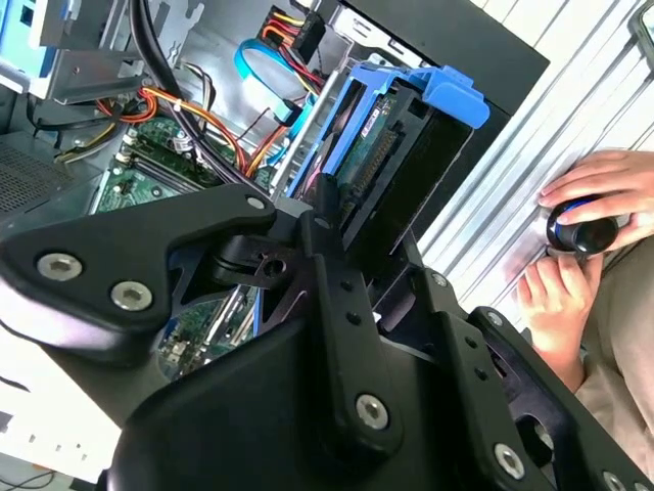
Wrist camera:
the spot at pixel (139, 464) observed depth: 0.051 meters
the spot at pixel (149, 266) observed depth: 0.075 meters
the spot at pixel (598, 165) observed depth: 0.402 meters
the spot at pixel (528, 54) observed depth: 0.226 meters
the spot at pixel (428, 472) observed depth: 0.068 meters
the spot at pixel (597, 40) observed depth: 0.382 meters
